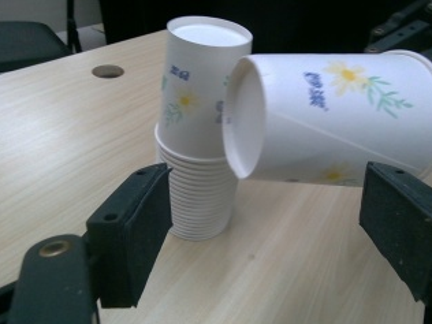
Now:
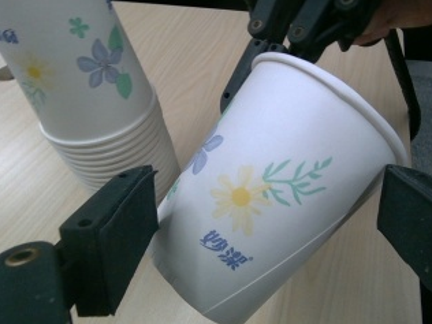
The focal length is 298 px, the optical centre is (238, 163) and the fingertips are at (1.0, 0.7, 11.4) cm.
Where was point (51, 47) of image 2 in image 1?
[206, 89]
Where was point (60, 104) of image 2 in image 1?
[188, 127]
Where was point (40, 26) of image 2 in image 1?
[208, 75]
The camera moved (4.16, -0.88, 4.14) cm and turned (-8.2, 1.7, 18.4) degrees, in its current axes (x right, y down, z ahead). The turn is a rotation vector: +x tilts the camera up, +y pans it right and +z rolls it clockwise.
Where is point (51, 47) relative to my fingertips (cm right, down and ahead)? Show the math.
Same point in image 1: (206, 89)
Lens distortion: small
Corrected for the turn = (206, 89) rotated by (8.2, -1.7, -18.4) degrees = (166, 58)
Parallax in x = 166 − 51 = 115 px
Pixels from centre = 166 − 238 = -72 px
Depth = (focal length × move right − pixels from centre × move ahead) ÷ parallax = (298 × 4.16 − (-72) × 4.14) ÷ 115 = (1239.68 − (-298.08)) ÷ 115 = 1537.76 ÷ 115 = 13.4 cm
Right of the camera = (x − centre x) × depth ÷ focal length = (51 − 238) × 13.4 ÷ 298 = -8.4 cm
Down from the camera = (y − centre y) × depth ÷ focal length = (47 − 163) × 13.4 ÷ 298 = -5.2 cm
From the fingertips = (right, down, depth) − fingertips = (-8.4, -5.2, 13.4) − (1.0, 0.7, 11.4) = (-9.4, -5.9, 2.0) cm
If I closed now, would that point be between the fingertips? no
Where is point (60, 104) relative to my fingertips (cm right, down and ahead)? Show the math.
Same point in image 1: (188, 127)
Lens distortion: small
Corrected for the turn = (188, 127) rotated by (8.2, -1.7, -18.4) degrees = (162, 103)
Parallax in x = 162 − 60 = 102 px
Pixels from centre = 162 − 238 = -76 px
Depth = (focal length × move right − pixels from centre × move ahead) ÷ parallax = (298 × 4.16 − (-76) × 4.14) ÷ 102 = (1239.68 − (-314.64)) ÷ 102 = 1554.32 ÷ 102 = 15.2 cm
Right of the camera = (x − centre x) × depth ÷ focal length = (60 − 238) × 15.2 ÷ 298 = -9.1 cm
Down from the camera = (y − centre y) × depth ÷ focal length = (104 − 163) × 15.2 ÷ 298 = -3.0 cm
From the fingertips = (right, down, depth) − fingertips = (-9.1, -3.0, 15.2) − (1.0, 0.7, 11.4) = (-10.1, -3.7, 3.8) cm
If I closed now, would that point be between the fingertips? no
